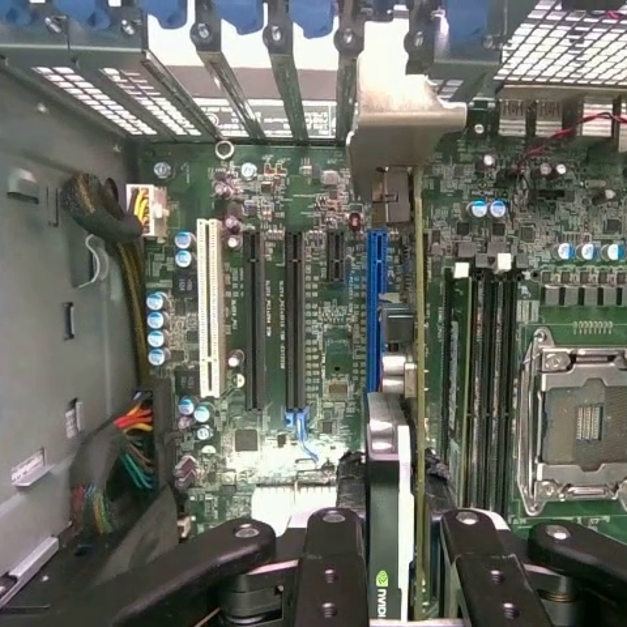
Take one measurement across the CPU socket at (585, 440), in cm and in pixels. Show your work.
True size ≈ 8.3 cm
Edge pixels: (585, 499), (587, 347)
Apparent size = √((587 - 585)² + (499 - 347)²) = 152 px
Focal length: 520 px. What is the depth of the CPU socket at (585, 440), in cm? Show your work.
Distance from the camera = focal length × true size / apparent size = 520 × 8.3 / 152 = 28.4 cm
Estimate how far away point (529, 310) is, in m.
0.268
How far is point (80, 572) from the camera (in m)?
0.170
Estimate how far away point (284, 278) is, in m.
0.259
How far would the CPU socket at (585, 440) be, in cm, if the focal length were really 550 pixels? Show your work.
Distance from the camera = focal length × true size / apparent size = 550 × 8.3 / 152 = 30.0 cm
